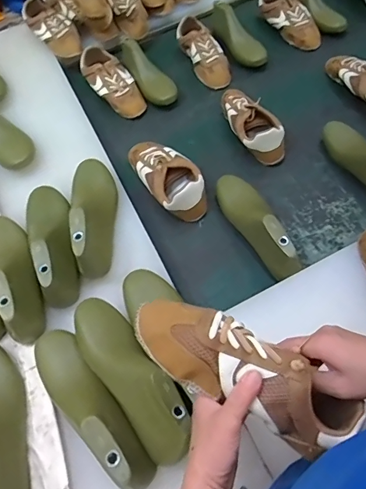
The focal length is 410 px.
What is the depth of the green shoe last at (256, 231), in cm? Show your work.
Opposite edges: (220, 177), (296, 272)
Real size across the view ≈ 21.9 cm
Size in the image = √((296 − 220)² + (272 − 177)²) = 122 px
Depth = focal length × real size / size in the image = 410 × 21.9 / 122 = 73.6 cm
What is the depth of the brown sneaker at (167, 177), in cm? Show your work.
Opposite edges: (134, 145), (204, 215)
Real size across the view ≈ 20.1 cm
Size in the image = √((204 − 134)² + (215 − 145)²) = 99 px
Depth = focal length × real size / size in the image = 410 × 20.1 / 99 = 83.2 cm
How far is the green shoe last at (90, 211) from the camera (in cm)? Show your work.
Opposite edges: (98, 160), (86, 277)
Real size across the view ≈ 20.9 cm
Size in the image = √((98 − 86)² + (277 − 160)²) = 118 px
Depth = focal length × real size / size in the image = 410 × 20.9 / 118 = 72.6 cm
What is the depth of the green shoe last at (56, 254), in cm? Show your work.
Opposite edges: (43, 185), (61, 308)
Real size across the view ≈ 21.2 cm
Size in the image = √((61 − 43)² + (308 − 185)²) = 124 px
Depth = focal length × real size / size in the image = 410 × 21.2 / 124 = 70.1 cm
